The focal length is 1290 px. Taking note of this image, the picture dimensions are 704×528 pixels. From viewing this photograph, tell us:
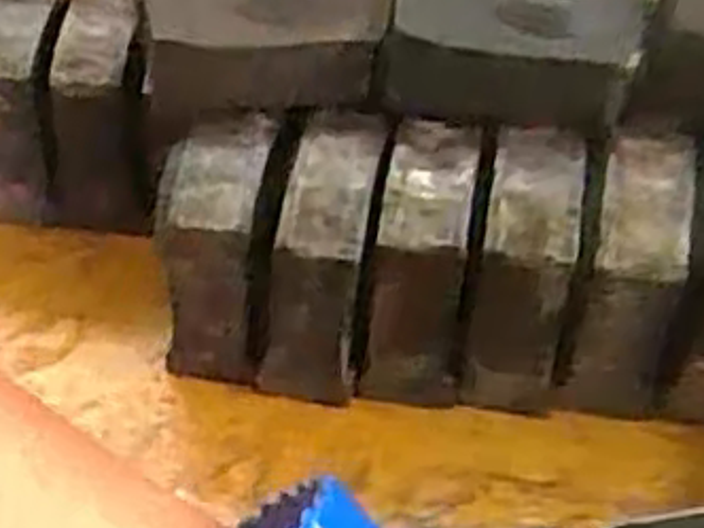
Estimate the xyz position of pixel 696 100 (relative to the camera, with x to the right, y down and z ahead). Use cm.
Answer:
(24.7, -11.7, 96.2)

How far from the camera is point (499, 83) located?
949 mm

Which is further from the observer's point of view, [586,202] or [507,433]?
[507,433]

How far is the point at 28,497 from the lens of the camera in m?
0.24

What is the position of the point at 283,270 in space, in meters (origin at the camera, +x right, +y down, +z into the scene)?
(-0.050, 0.005, 0.924)

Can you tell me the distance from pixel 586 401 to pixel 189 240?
323 mm

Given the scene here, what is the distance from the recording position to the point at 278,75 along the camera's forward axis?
0.95 metres

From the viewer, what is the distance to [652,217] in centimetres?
91.8

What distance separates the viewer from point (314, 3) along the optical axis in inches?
37.34

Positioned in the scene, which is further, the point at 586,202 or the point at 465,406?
the point at 465,406

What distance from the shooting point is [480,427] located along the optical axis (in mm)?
1013

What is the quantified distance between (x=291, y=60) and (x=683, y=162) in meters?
0.29

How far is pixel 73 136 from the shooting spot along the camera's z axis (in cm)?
104.5

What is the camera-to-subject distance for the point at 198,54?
0.95 m

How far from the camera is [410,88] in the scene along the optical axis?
3.125ft

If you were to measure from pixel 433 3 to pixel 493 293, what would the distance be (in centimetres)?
21.2

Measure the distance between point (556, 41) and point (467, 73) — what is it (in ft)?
0.22

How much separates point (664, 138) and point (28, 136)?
0.50m

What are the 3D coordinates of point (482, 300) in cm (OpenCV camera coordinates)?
(9.3, 2.6, 93.5)

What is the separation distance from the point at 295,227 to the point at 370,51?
0.14 meters
